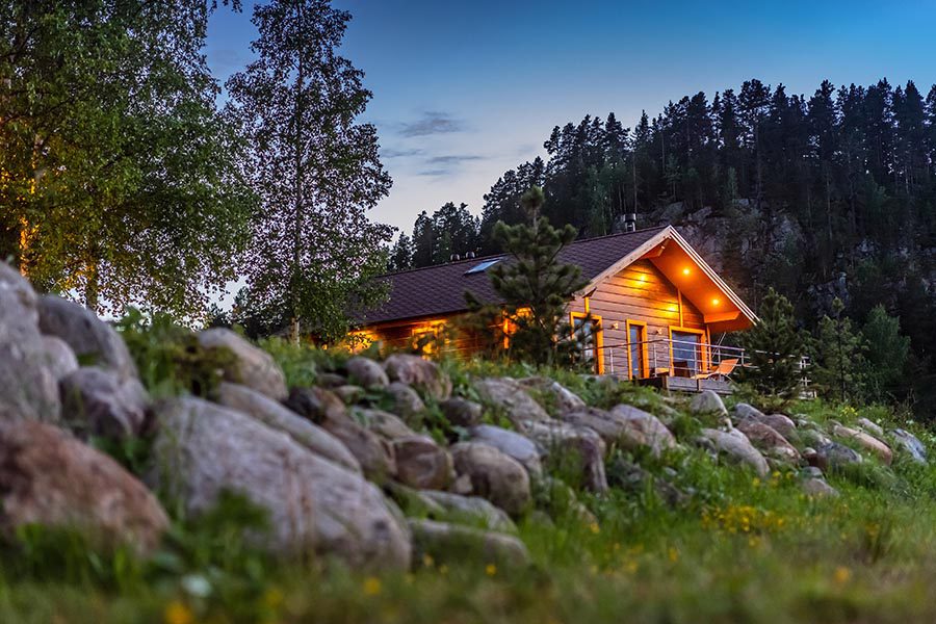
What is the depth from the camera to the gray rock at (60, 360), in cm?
461.3
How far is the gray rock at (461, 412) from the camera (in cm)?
702.3
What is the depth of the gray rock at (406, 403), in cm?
658.2
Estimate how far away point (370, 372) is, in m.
6.758
